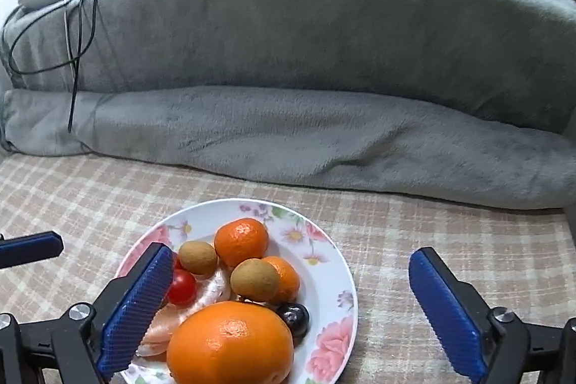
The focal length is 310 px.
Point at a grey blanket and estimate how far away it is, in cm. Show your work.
Location: (321, 139)
Edges: (287, 183), (297, 90)
Apparent span = √((297 − 287)² + (183 − 90)²) = 94 px
Actual span ≈ 9.1 cm
Distance from the camera = focal length × actual span / apparent span = 310 × 9.1 / 94 = 30.0 cm
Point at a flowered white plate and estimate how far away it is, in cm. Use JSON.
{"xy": [299, 241], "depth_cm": 23.2}
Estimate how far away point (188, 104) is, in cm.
30.9
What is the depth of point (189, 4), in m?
0.26
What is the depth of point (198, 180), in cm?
32.2
